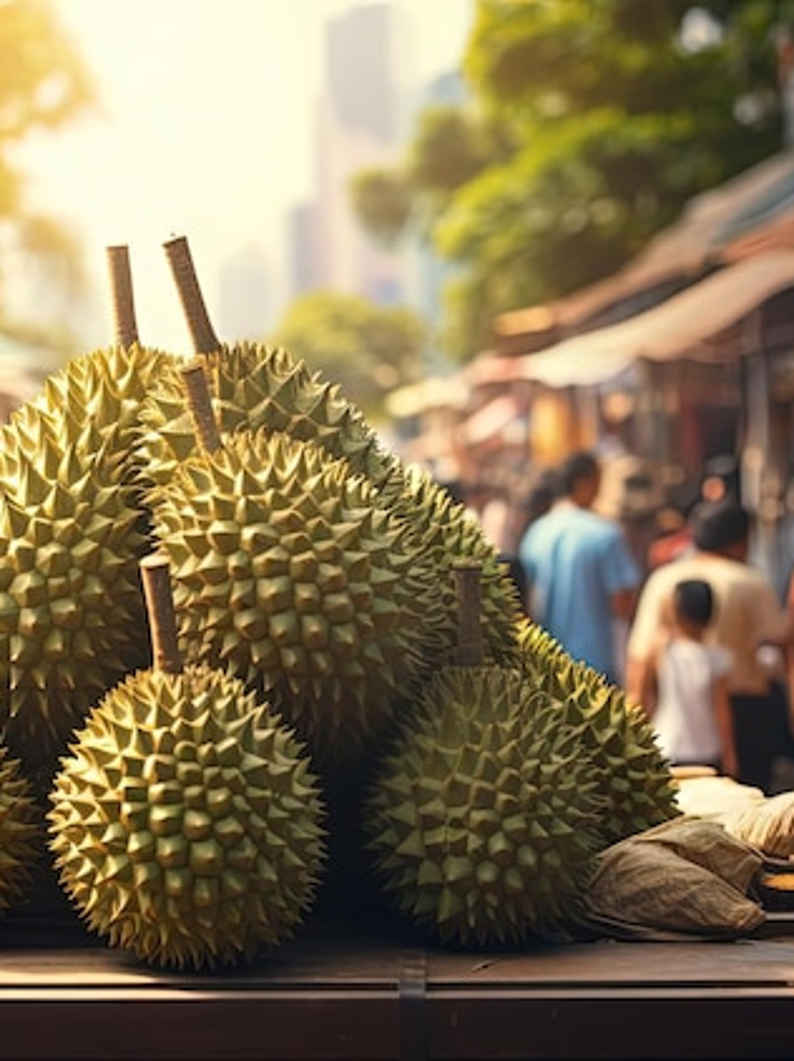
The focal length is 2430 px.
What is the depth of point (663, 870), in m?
3.281
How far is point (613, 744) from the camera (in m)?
3.566
